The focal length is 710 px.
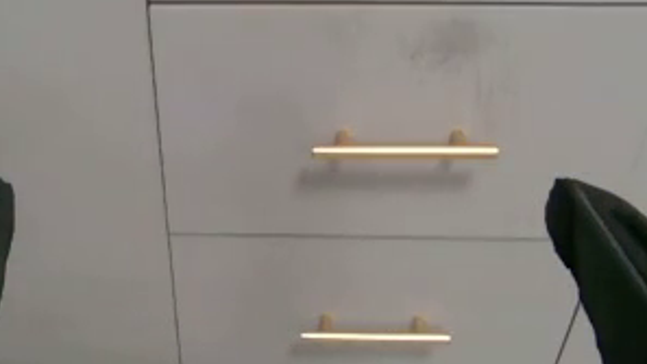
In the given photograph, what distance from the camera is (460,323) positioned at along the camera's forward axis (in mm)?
768

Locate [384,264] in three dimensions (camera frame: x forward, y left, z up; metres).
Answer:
(0.715, -0.058, -0.083)

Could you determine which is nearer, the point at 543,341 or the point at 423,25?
the point at 423,25

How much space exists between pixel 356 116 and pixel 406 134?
0.048 meters

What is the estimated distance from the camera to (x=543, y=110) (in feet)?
2.049

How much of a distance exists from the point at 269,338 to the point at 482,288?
0.230 m

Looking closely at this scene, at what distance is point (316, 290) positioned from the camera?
73.2 centimetres

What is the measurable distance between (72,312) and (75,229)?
4.76 inches

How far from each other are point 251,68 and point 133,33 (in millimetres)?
98

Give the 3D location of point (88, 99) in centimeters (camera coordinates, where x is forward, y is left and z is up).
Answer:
(58.8, 20.1, 7.0)

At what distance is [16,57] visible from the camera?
0.560 m

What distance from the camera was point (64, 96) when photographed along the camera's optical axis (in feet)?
1.920

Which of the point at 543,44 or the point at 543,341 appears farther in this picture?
the point at 543,341

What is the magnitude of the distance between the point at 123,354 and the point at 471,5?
0.526m

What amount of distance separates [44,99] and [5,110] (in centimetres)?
3.8

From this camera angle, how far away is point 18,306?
2.389 feet

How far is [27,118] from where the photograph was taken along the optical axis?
1.954 feet

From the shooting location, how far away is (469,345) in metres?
0.794

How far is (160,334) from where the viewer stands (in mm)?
765

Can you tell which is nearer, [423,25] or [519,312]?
[423,25]

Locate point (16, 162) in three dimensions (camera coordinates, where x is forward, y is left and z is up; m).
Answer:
(0.621, 0.281, 0.018)
